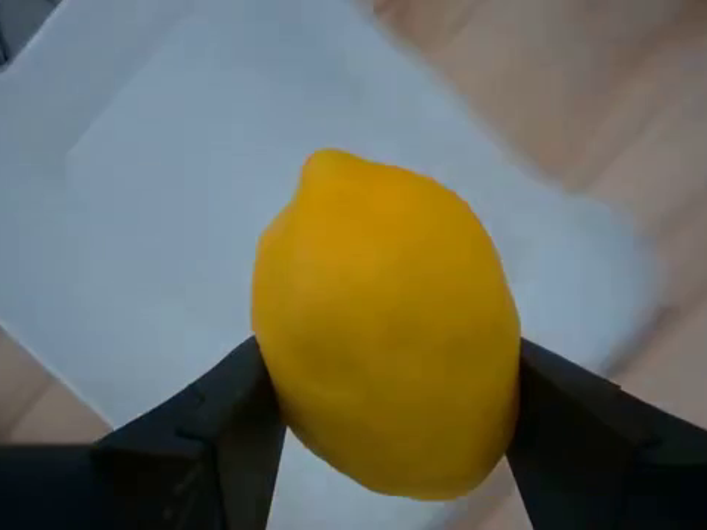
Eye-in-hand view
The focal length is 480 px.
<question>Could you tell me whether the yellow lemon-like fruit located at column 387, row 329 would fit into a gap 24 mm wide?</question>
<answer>No</answer>
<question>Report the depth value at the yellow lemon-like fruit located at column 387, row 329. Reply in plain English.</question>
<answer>It's roughly 76 mm from the lens.</answer>
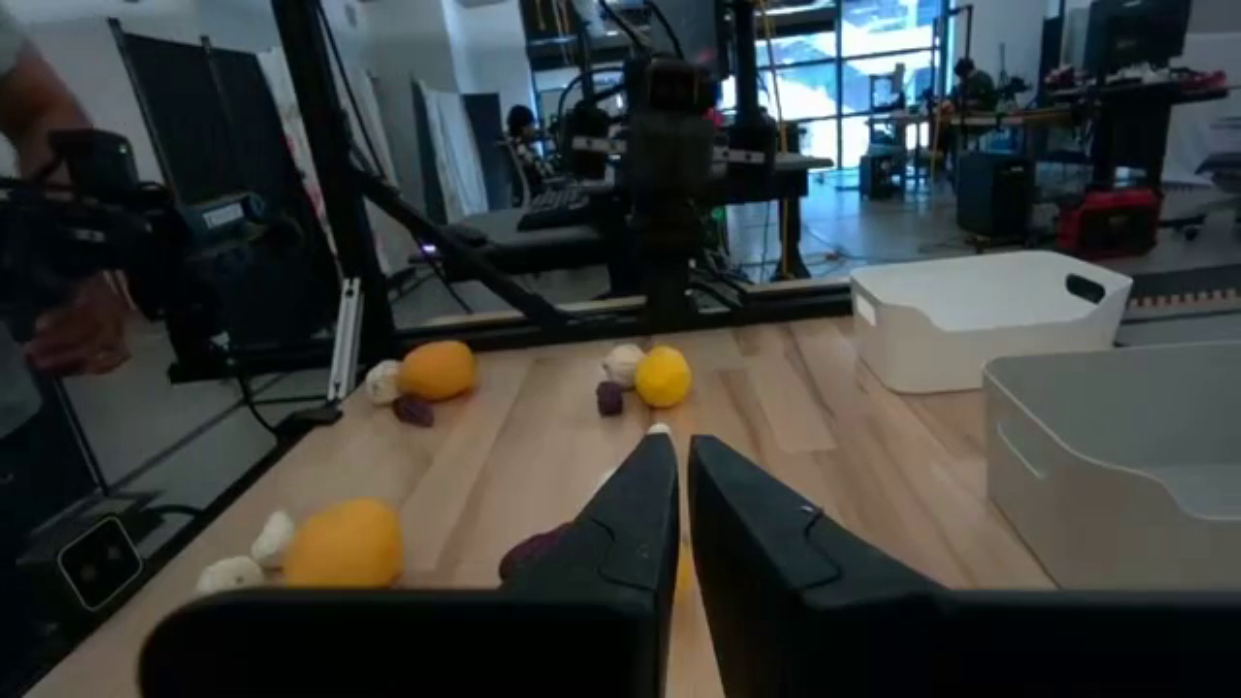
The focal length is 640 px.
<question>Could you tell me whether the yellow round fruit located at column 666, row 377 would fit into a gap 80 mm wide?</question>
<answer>Yes</answer>
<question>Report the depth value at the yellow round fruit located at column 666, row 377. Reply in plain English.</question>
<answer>It's roughly 548 mm from the lens.</answer>
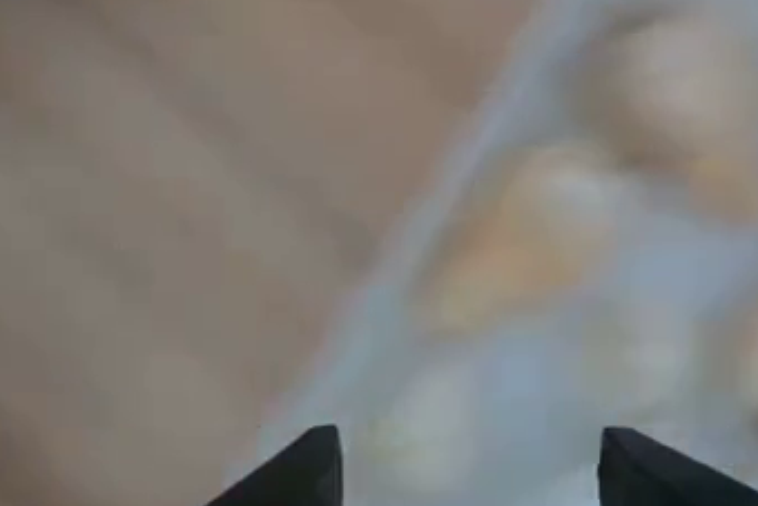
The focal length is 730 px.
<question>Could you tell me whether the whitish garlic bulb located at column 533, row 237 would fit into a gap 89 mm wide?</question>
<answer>Yes</answer>
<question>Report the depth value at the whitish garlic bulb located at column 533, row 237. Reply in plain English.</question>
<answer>It's roughly 236 mm from the lens.</answer>
